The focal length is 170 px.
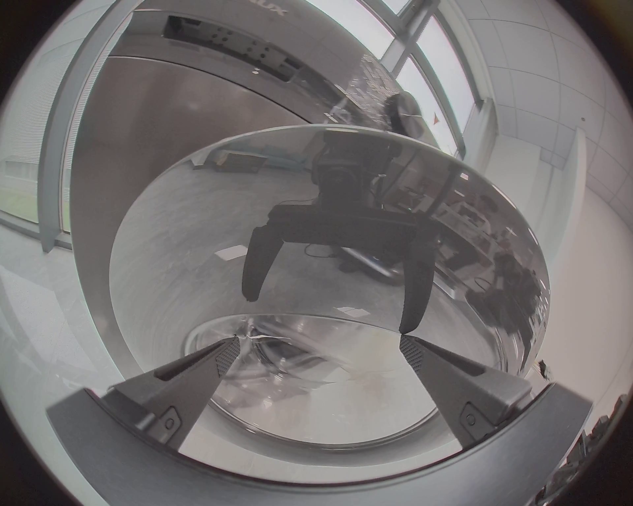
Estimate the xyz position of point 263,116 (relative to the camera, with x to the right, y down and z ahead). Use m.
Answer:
(-0.042, -0.108, 0.110)

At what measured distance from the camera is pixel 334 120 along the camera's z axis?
0.435 ft

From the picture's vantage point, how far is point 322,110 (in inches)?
4.86

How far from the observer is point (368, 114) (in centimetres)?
13.6

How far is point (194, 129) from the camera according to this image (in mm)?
94

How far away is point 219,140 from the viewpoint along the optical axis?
0.11 metres

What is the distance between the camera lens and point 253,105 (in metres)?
0.10

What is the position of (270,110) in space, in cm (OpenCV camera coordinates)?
(-3.6, -11.4, 10.9)

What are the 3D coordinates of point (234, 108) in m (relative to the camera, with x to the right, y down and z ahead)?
(-0.062, -0.110, 0.098)

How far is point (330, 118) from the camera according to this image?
0.13 m

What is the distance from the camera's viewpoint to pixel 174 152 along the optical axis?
0.10 meters

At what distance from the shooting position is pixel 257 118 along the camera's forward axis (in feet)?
0.36
